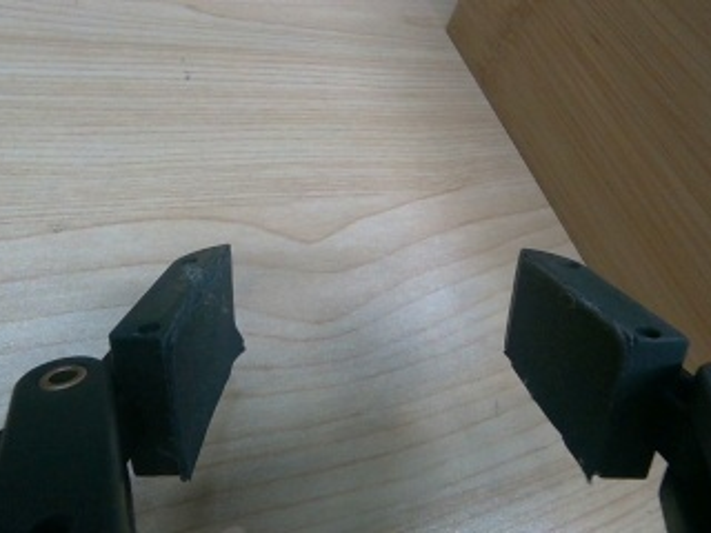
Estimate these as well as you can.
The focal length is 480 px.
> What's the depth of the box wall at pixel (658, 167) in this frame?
That's 13.7 cm.
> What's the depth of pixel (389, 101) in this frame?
That's 18.1 cm.
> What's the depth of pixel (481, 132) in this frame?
That's 18.4 cm.
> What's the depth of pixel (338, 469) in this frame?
That's 11.0 cm.
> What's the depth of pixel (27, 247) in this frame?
That's 11.7 cm.
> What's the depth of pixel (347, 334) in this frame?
That's 12.8 cm.
